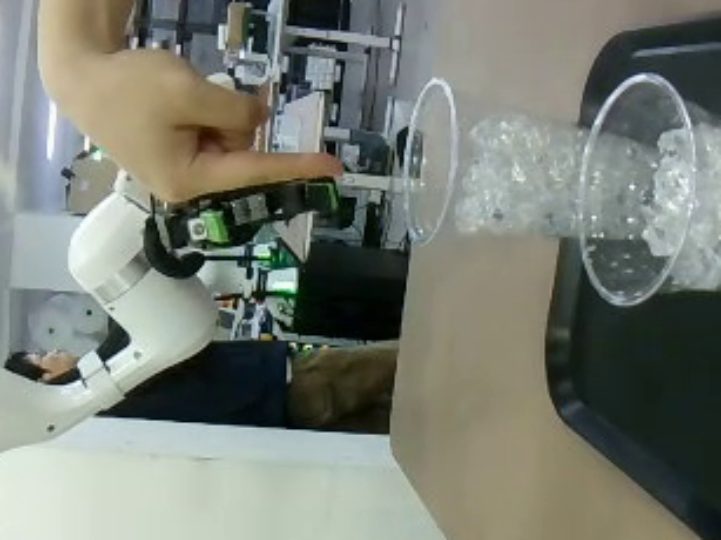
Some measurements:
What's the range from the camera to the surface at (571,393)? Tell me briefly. Close to 1.9 feet.
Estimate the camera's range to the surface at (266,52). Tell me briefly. Its depth is about 16.9 feet.
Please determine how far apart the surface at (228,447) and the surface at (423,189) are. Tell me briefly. It comes to 5.1 feet.
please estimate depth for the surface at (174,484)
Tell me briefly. I'd say 6.1 feet.
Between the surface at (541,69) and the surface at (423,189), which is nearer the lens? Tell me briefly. The surface at (423,189), it seems.
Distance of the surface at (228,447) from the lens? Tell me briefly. 6.4 feet, roughly.
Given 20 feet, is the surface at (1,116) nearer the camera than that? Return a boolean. true
